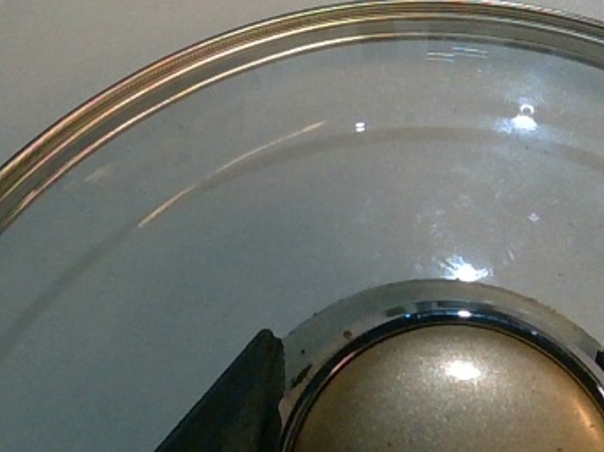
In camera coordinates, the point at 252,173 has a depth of 17.6 centimeters.
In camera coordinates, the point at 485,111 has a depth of 17.0 centimeters.
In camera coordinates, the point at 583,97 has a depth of 16.4 centimeters.
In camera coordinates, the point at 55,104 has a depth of 21.0 centimeters.
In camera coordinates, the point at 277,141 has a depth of 17.5 centimeters.
